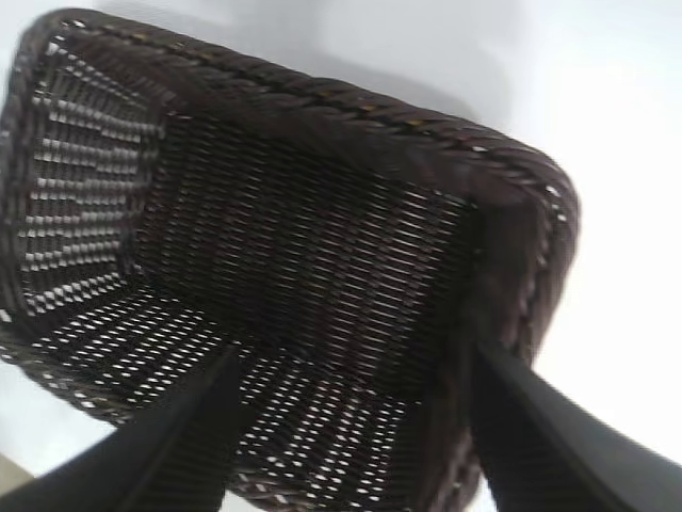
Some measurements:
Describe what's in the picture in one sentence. An empty dark brown woven basket sits on a white surface, with two dark, blurry gripper fingers at the bottom of the frame.
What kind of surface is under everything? A plain white surface.
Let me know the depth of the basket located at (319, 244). About 33.0 cm.
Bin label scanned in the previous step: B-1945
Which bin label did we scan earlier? The bin label scanned was B-1945.
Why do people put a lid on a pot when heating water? A lid traps heat, so the water boils faster.
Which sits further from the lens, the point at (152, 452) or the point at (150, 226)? It would be the point at (150, 226).
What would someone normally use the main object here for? It's normally used for holding or storing small items.
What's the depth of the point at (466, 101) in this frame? Estimated at 32.4 cm.
